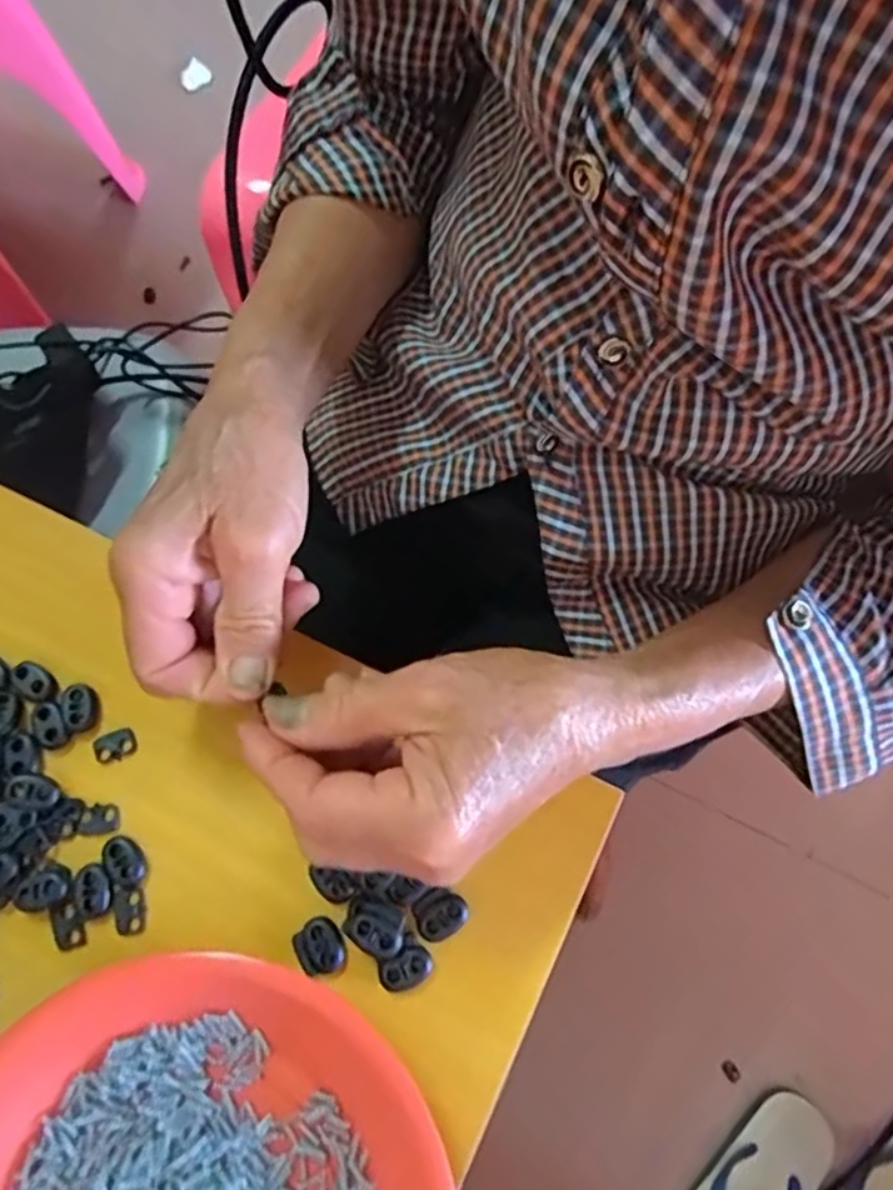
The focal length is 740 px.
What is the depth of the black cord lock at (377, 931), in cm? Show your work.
Edges: (342, 927), (405, 927)
True size ≈ 2.6 cm
Apparent size = 405 - 342 = 63 px
Distance = focal length × true size / apparent size = 740 × 2.6 / 63 = 30.5 cm
